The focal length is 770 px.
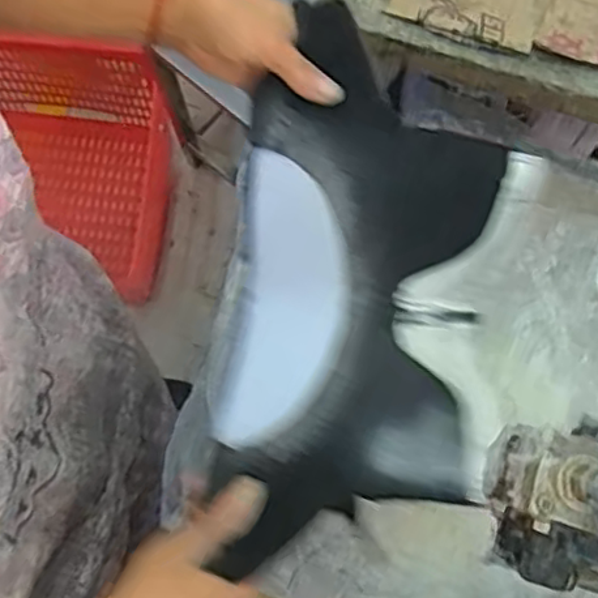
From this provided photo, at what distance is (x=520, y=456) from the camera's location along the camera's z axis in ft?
1.02

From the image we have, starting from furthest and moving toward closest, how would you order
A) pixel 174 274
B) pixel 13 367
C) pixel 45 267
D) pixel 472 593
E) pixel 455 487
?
1. pixel 174 274
2. pixel 472 593
3. pixel 455 487
4. pixel 45 267
5. pixel 13 367

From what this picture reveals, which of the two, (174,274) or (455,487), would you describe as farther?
(174,274)

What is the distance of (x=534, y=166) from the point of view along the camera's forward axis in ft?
1.57

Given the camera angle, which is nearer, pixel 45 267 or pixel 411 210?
pixel 45 267

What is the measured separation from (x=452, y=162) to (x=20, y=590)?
1.145ft

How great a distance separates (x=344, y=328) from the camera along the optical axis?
1.668 ft

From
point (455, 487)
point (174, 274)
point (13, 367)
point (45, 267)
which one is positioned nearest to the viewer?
point (13, 367)

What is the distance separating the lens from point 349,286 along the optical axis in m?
0.51

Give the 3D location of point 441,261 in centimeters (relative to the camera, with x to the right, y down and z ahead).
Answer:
(9.6, -2.5, 50.8)

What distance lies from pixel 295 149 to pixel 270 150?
0.054ft

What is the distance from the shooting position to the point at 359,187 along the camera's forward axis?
1.626 ft

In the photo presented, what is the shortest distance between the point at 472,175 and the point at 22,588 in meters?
0.35

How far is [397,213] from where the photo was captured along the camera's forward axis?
50.2cm

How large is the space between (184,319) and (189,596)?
95.1 centimetres

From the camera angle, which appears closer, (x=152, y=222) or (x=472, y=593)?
(x=472, y=593)

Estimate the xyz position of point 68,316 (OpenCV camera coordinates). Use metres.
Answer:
(-0.132, 0.010, 0.449)

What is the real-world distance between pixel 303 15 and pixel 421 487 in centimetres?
29.7

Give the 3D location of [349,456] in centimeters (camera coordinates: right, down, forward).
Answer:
(3.1, 9.7, 47.1)

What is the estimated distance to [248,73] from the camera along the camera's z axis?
49.2 cm

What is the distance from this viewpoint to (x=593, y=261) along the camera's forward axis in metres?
0.71

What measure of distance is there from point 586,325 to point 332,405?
1.054ft

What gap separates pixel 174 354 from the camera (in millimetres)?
1351
